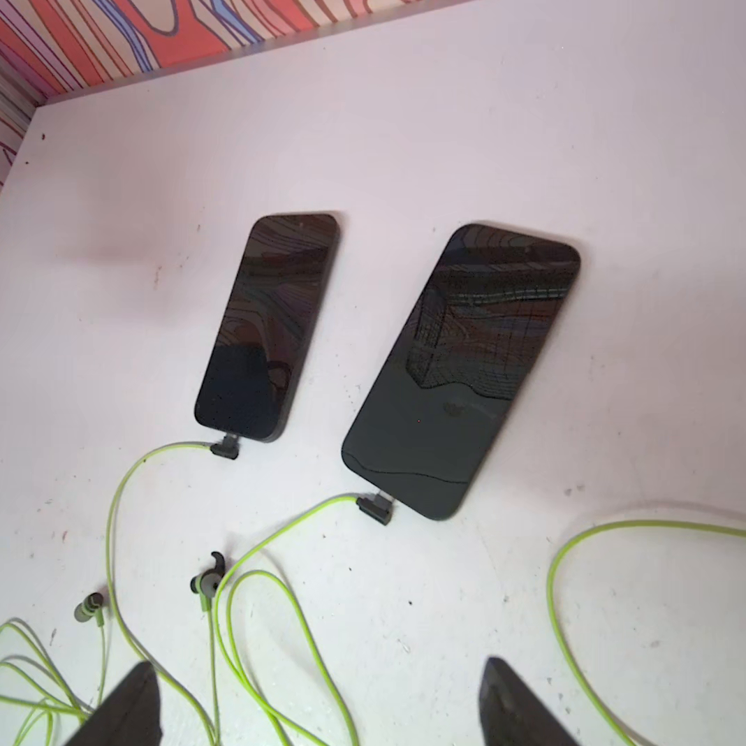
In the eye-in-hand camera, the up/down gap between the gripper's aim and the phone at <468, 344> is 0.3in up.
Relative to the camera, the phone at <468, 344> sits at a depth of 10.0in.
Relative to the end effector, the phone at <468, 344> falls on the right.
